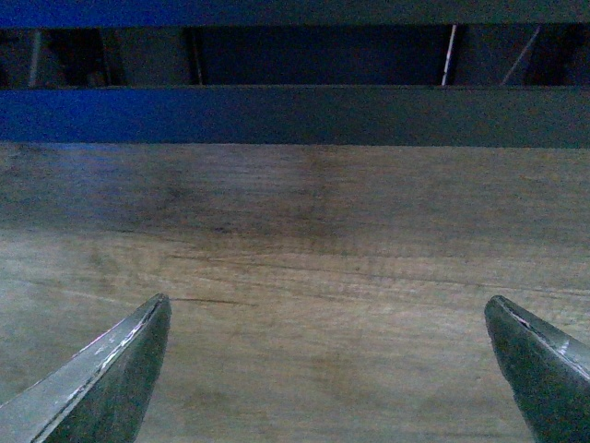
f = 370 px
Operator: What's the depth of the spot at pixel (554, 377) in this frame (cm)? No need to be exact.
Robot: About 8 centimeters
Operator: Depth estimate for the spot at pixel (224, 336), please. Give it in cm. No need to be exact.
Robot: About 29 centimeters
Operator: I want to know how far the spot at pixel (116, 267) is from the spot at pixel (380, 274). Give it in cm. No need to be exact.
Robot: About 19 centimeters
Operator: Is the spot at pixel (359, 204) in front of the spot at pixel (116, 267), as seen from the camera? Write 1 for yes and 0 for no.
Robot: 1
